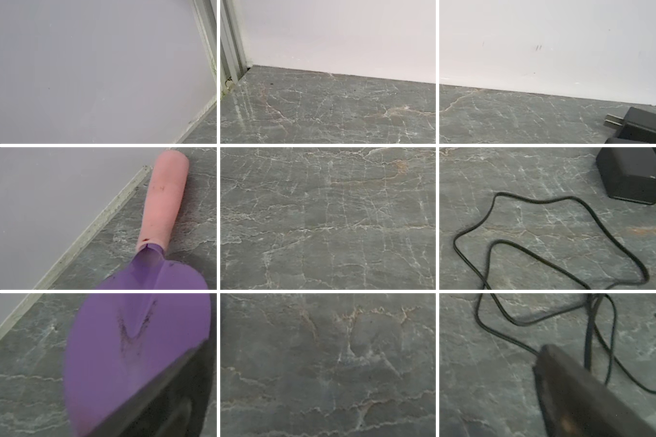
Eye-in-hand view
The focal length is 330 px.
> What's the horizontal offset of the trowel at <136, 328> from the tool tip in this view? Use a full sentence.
The arm's lateral step to align the jaws with the trowel at <136, 328> is 0.121 m to the left.
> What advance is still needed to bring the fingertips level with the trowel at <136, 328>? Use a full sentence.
The remaining forward travel before the fingers are even with the trowel at <136, 328> is 0.063 m.
